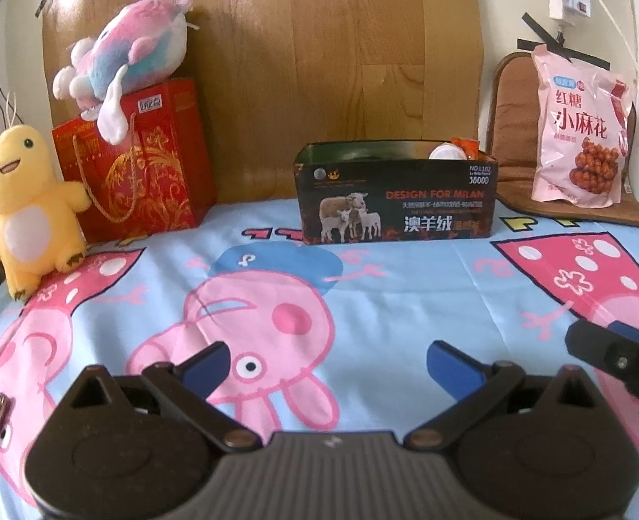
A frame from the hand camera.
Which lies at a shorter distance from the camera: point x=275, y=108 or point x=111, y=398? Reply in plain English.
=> Point x=111, y=398 is nearer the lens.
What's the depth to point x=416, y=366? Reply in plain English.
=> It's roughly 0.180 m from the lens.
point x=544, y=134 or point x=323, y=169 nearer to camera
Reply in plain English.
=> Closer: point x=323, y=169
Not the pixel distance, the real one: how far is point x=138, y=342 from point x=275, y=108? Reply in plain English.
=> About 0.353 m.
